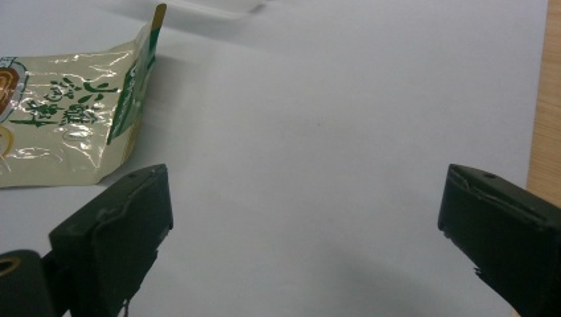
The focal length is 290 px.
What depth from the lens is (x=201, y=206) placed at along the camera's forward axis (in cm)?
15.8

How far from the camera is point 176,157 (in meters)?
0.177

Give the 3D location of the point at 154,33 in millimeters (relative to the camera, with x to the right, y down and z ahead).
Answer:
(-84, -83, 190)

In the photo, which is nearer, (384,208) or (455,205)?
(455,205)

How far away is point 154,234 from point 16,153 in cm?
16.7

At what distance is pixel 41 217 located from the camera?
6.35 inches

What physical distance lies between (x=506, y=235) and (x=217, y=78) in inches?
7.68

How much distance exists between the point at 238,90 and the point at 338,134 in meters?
0.079

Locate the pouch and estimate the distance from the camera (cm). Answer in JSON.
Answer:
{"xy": [73, 119], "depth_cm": 19.3}

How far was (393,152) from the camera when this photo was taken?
0.169 metres

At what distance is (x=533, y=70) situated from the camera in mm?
197

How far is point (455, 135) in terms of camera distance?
0.565 feet

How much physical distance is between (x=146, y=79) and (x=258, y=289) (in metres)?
0.138

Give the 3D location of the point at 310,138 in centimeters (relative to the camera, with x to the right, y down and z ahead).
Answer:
(1.9, -1.2, 17.9)

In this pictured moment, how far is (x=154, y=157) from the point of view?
179mm

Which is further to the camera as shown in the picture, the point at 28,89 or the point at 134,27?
the point at 134,27

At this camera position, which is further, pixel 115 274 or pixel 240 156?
pixel 240 156

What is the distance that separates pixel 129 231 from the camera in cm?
6.8
